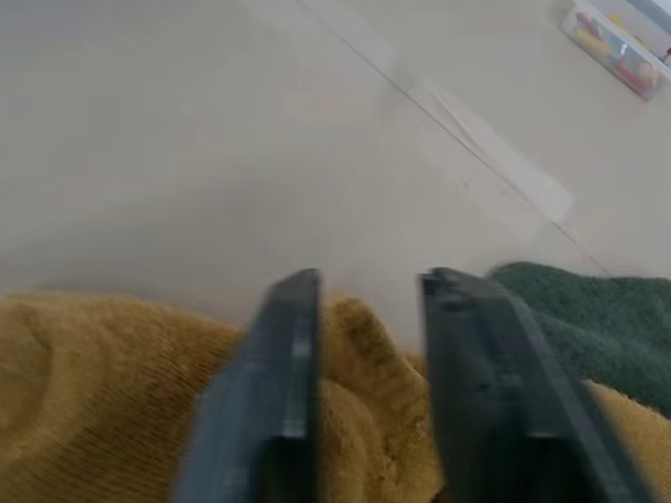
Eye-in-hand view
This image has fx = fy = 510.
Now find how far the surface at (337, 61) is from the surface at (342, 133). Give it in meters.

0.049 meters

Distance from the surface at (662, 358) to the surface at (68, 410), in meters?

0.196 meters

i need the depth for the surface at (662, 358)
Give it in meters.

0.187 meters

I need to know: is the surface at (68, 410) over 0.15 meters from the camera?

no

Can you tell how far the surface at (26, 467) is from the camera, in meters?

0.075 meters

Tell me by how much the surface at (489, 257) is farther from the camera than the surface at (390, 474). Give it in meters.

0.105 meters

